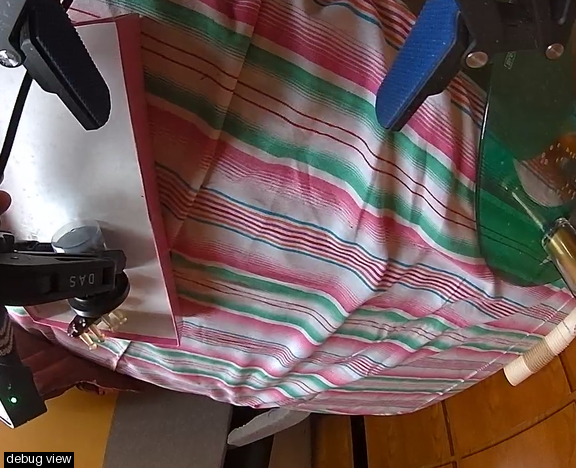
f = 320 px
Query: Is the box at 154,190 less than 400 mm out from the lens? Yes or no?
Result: yes
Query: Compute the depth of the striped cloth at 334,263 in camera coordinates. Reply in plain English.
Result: Looking through the camera, the striped cloth at 334,263 is about 284 mm away.
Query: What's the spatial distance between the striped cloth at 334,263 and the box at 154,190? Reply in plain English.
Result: Between the striped cloth at 334,263 and the box at 154,190, the distance is 166 mm.
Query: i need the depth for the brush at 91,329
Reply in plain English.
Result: From the lens, the brush at 91,329 is about 247 mm away.
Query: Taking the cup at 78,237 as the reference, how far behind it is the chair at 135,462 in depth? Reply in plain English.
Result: With the cup at 78,237 set to zero depth, the chair at 135,462 sits at 502 mm.
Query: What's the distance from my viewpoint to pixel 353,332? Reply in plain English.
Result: Along the camera's viewing axis, pixel 353,332 is 372 mm out.
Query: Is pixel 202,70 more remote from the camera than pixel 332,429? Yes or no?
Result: no
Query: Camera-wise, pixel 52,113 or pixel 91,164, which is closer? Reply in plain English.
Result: Between pixel 52,113 and pixel 91,164, the one that comes first in depth is pixel 52,113.
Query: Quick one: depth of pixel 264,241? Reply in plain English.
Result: Relative to the camera, pixel 264,241 sits at a depth of 258 mm.
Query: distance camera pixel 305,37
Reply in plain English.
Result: The z-distance from the camera to pixel 305,37 is 153 mm.
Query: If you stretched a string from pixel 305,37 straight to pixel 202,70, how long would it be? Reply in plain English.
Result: Pixel 305,37 and pixel 202,70 are 60 mm apart.
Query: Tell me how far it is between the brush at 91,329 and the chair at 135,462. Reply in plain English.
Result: The direct distance between the brush at 91,329 and the chair at 135,462 works out to 814 mm.
